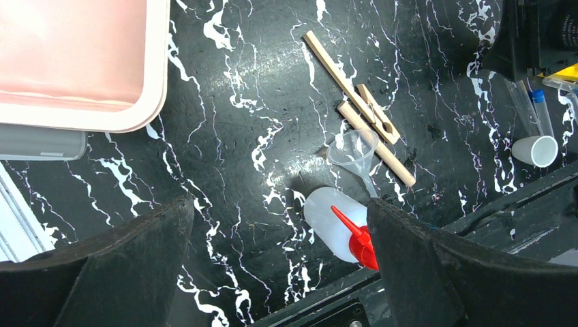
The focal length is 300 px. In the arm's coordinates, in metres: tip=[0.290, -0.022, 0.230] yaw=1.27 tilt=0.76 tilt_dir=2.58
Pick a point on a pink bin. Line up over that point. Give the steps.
Pink bin: at (83, 54)
Going straight down, the gripper lands at: (238, 155)
Gap right in the image ≈ -0.156 m
Gap up in the image ≈ 0.110 m
Image right, in the arm's axes = (cos(yaw), sin(yaw)) = (cos(1.27), sin(1.27)) = (0.296, 0.955)
Image up, in the arm's axes = (-sin(yaw), cos(yaw)) = (-0.955, 0.296)
Move = gap right × image right + gap up × image up = -0.156 × (0.296, 0.955) + 0.110 × (-0.955, 0.296) = (-0.151, -0.116) m
New position = tip + move = (0.290, -0.022) + (-0.151, -0.116) = (0.139, -0.138) m
Distance to move = √((-0.151)² + (-0.116)²) = 0.190 m
Lined up to begin with (within 0.02 m)? 0.190 ≥ 0.02, so no
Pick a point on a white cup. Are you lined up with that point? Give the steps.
White cup: at (534, 149)
Going straight down, the gripper lands at: (238, 155)
Gap right in the image ≈ 0.407 m
Gap up in the image ≈ 0.003 m
Image right, in the arm's axes = (cos(yaw), sin(yaw)) = (cos(1.27), sin(1.27)) = (0.296, 0.955)
Image up, in the arm's axes = (-sin(yaw), cos(yaw)) = (-0.955, 0.296)
Move = gap right × image right + gap up × image up = 0.407 × (0.296, 0.955) + 0.003 × (-0.955, 0.296) = (0.118, 0.390) m
New position = tip + move = (0.290, -0.022) + (0.118, 0.390) = (0.408, 0.368) m
Distance to move = √(0.118² + 0.390²) = 0.407 m
Lined up (within 0.02 m)? 0.407 ≥ 0.02, so no
